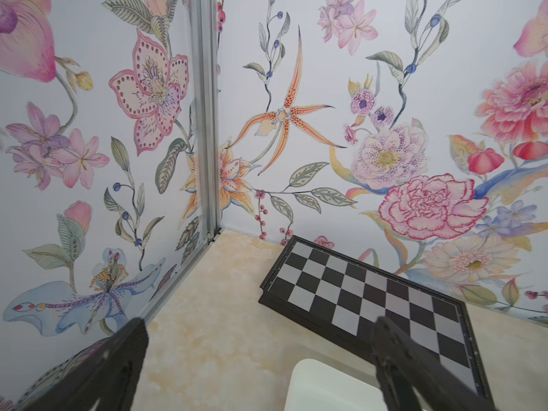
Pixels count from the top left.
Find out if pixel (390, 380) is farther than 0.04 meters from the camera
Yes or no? Yes
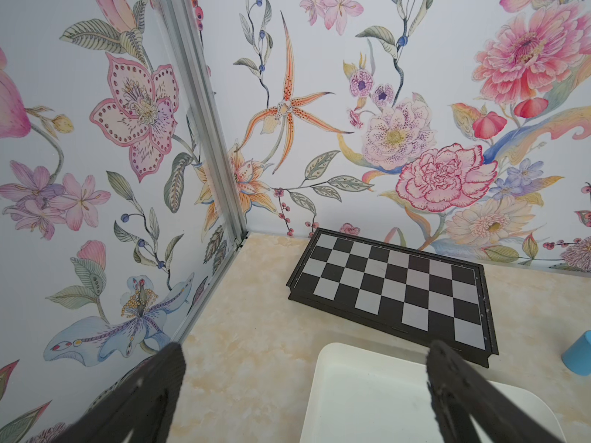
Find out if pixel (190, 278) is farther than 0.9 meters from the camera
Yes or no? No
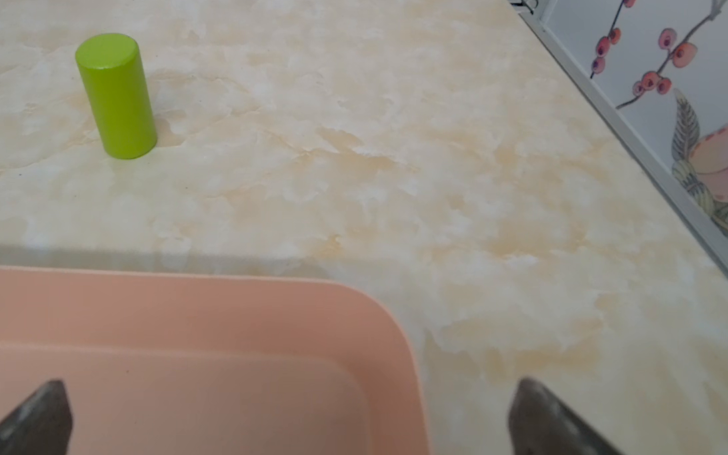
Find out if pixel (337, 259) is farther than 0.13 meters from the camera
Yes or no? Yes
